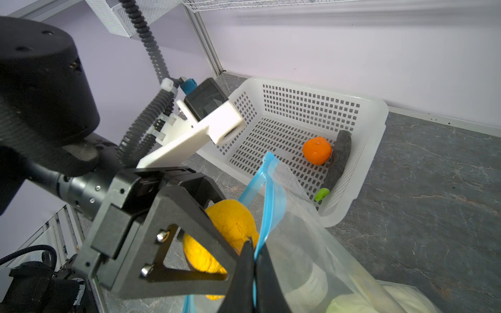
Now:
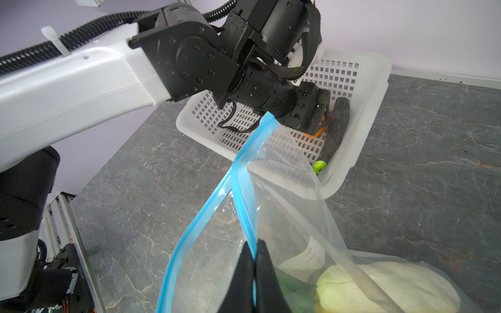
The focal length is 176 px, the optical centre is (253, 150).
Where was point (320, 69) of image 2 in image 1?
[325, 104]
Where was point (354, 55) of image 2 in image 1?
[355, 96]
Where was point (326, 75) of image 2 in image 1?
[330, 110]
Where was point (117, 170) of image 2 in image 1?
hidden
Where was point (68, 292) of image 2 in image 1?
[75, 303]
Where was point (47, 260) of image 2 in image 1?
[55, 269]
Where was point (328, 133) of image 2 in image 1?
[332, 162]
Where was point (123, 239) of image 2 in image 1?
hidden
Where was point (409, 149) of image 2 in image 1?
[404, 182]
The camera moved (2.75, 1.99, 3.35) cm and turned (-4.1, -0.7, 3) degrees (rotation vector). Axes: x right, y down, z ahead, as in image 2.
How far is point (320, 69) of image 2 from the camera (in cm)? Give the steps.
Match in image 1: (325, 104)
Lens distortion: small, but non-square pixels can throw off triangulation
Depth by eye ≈ 35.6 cm
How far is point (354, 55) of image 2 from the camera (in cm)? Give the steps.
Match in image 1: (355, 96)
Lens distortion: small, but non-square pixels can throw off triangulation
Depth by eye ≈ 30.6 cm
